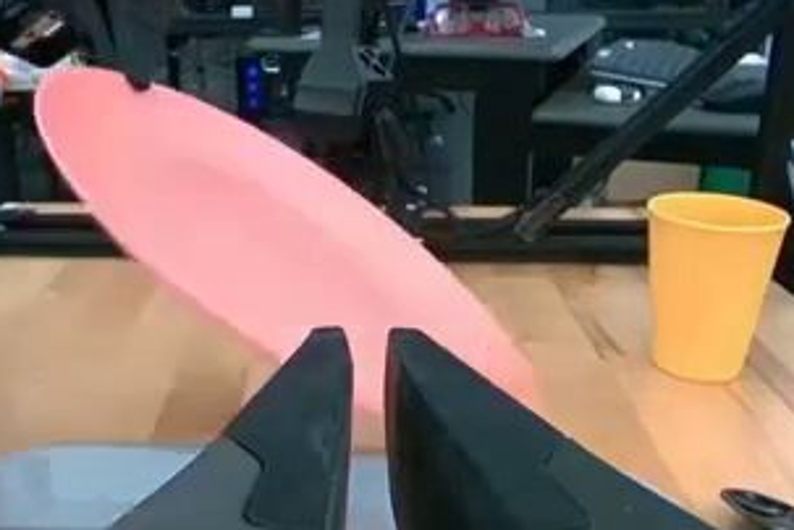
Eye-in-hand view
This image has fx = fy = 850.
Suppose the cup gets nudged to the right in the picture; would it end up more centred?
no
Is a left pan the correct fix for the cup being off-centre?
no
